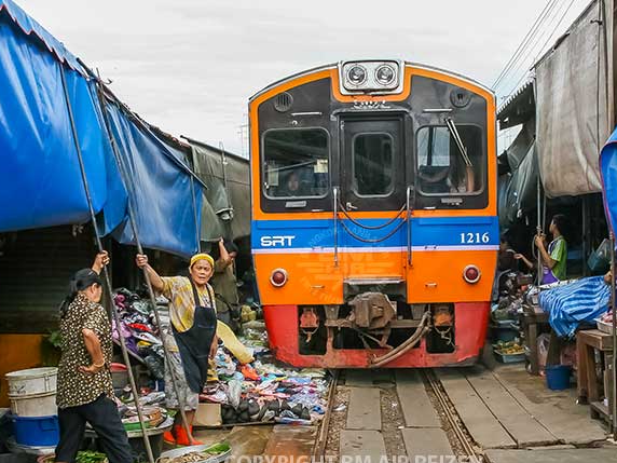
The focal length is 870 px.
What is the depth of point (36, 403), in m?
6.12
